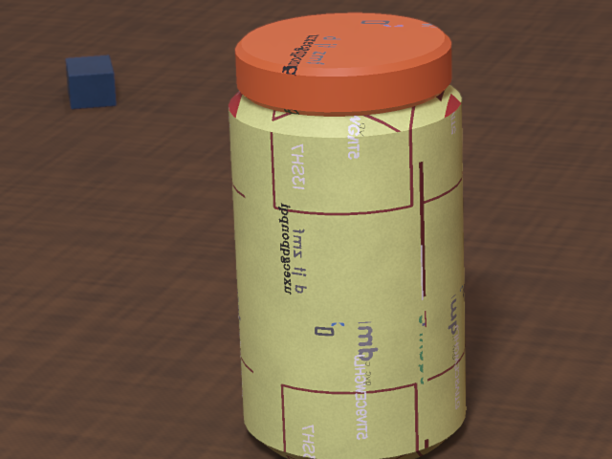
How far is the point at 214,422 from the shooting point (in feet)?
2.610

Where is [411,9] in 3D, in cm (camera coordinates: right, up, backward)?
(5.6, 11.8, -128.3)

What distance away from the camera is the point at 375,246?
28.61 inches

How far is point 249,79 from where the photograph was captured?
2.389 ft

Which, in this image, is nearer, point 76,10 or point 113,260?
point 113,260

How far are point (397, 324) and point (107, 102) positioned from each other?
0.424 meters

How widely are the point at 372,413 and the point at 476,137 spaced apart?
346 mm

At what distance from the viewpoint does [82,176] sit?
1.040 m

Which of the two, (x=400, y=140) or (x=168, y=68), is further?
(x=168, y=68)

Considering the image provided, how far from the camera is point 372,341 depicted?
2.418 feet

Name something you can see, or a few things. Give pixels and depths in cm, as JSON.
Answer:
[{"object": "jar", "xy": [349, 236], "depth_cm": 72.5}]

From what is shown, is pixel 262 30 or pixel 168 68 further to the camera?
pixel 168 68

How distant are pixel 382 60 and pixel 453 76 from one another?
44.7 centimetres

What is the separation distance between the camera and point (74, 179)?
1.037 m

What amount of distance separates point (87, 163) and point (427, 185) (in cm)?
35.3

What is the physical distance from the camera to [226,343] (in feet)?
2.816

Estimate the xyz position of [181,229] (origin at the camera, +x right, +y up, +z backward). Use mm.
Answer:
(-51, 0, -973)

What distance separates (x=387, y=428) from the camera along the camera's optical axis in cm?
74.8
